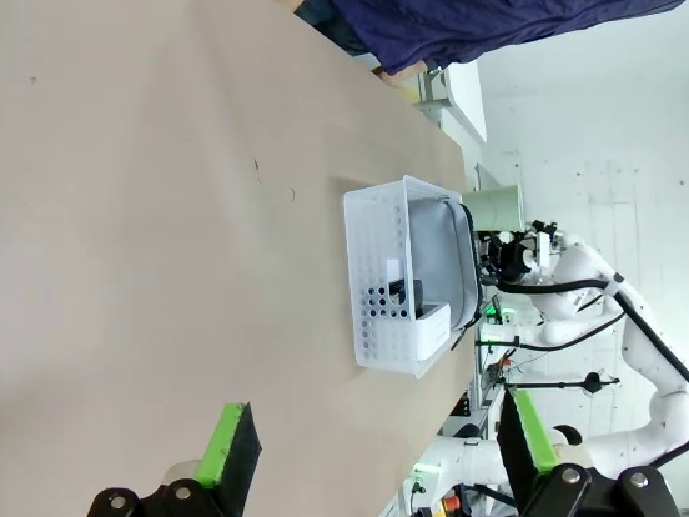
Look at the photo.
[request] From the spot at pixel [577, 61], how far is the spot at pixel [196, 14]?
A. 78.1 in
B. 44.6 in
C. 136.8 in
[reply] C. 136.8 in
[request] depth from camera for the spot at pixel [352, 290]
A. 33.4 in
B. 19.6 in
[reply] B. 19.6 in
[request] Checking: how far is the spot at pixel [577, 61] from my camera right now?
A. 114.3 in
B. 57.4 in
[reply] A. 114.3 in
